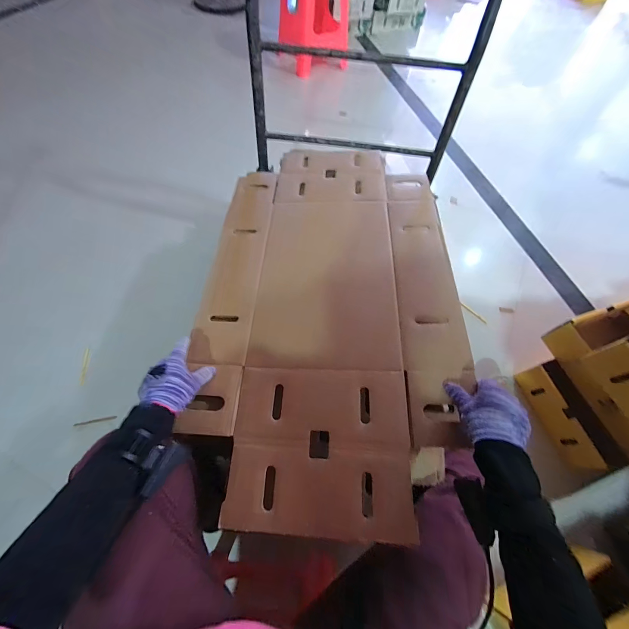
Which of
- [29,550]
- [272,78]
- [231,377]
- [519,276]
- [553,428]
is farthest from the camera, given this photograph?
[272,78]

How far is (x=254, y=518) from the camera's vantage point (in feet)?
1.360

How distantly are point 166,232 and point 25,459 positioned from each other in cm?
120.5

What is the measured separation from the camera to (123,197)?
1530 mm

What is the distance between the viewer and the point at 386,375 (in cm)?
49.1

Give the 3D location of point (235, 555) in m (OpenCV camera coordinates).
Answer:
(-0.197, 0.602, 0.706)

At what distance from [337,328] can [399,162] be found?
2.030ft

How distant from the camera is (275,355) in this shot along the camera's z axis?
1.716 ft

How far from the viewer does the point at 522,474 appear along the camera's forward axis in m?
0.340

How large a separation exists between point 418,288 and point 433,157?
543mm

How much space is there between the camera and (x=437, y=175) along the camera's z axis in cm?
145.2

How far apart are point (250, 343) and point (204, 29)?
8.336 feet

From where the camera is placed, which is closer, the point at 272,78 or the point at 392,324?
the point at 392,324

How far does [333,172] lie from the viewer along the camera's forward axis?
77.3 cm

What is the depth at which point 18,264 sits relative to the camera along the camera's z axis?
1.179m

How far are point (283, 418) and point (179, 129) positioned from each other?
1.892 meters

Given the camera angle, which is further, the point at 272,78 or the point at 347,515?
the point at 272,78

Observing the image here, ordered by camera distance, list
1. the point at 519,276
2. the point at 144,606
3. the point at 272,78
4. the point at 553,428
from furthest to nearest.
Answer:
the point at 272,78 → the point at 519,276 → the point at 553,428 → the point at 144,606

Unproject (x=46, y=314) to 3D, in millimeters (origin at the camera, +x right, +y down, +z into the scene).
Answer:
(-1135, 1, 1201)

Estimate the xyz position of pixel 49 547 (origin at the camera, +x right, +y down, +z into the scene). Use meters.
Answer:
(-0.278, 0.245, 0.298)

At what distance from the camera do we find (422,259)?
0.590m

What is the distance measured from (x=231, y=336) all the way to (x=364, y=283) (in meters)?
0.287

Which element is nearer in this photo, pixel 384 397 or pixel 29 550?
pixel 29 550
